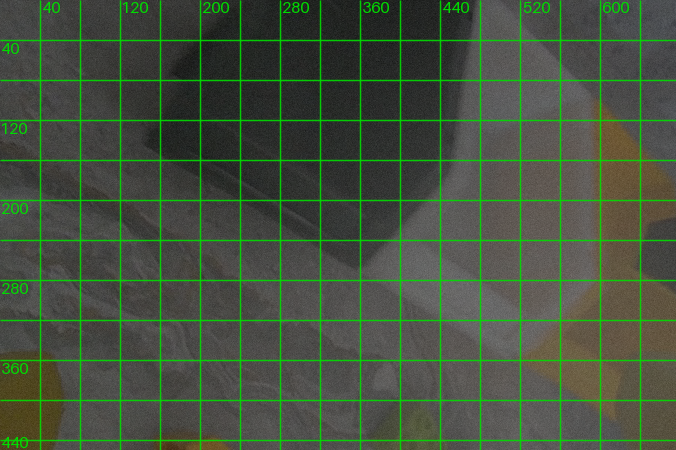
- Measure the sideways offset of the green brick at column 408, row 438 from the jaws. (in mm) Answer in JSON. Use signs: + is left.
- {"left_mm": -38}
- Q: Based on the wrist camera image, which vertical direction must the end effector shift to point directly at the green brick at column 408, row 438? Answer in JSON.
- {"answer": "down"}
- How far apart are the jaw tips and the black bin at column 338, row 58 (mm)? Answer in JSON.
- {"answer_mm": 286}
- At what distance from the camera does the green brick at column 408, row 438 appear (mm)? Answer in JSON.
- {"answer_mm": 308}
